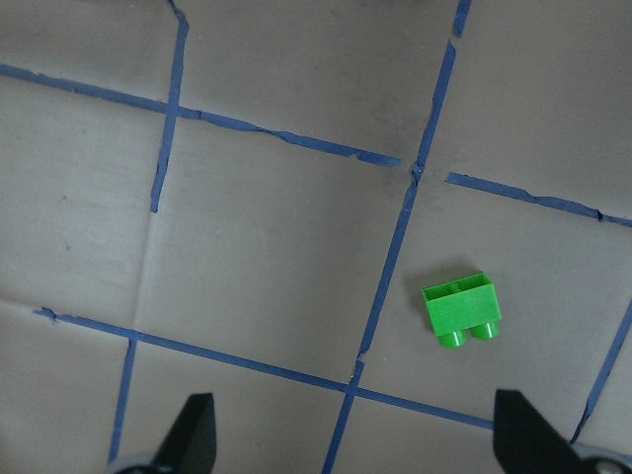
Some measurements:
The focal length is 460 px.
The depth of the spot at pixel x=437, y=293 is 0.452m.
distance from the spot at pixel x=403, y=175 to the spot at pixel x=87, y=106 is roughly 0.307m
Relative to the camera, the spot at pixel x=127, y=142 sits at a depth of 0.442m.
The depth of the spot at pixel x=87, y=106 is 0.437m.
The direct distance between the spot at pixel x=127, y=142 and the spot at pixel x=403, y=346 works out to 0.339m.
